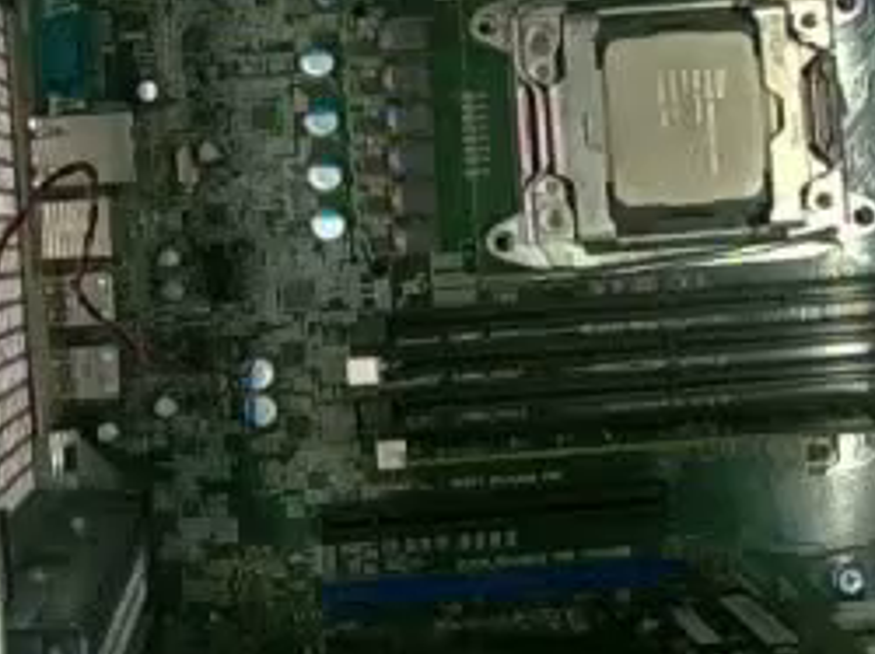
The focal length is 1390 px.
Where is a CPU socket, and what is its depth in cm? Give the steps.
Position in the image: (677, 99)
Endpoints: (521, 132), (842, 106)
Size in pixels = sqrt((842 - 521)^2 + (132 - 106)^2) = 322 px
True size: about 8.3 cm
Depth = focal length * true size / size in pixels = 1390 * 8.3 / 322 = 35.8 cm
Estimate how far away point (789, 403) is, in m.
0.355
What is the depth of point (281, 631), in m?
0.350
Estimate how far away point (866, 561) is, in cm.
35.7
